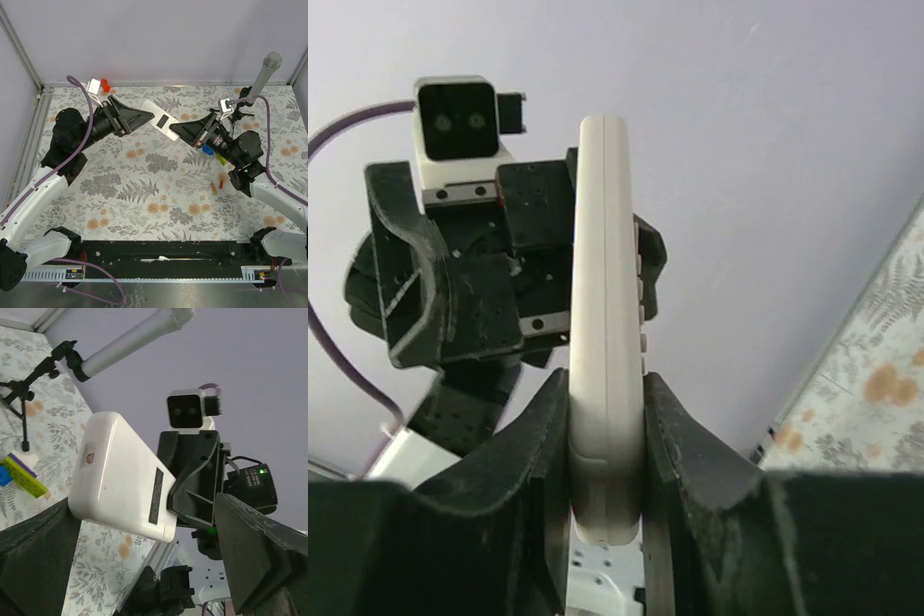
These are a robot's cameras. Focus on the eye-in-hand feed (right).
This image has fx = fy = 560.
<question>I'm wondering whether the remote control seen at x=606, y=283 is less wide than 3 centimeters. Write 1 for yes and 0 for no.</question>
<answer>1</answer>
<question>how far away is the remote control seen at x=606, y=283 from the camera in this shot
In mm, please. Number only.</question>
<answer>135</answer>
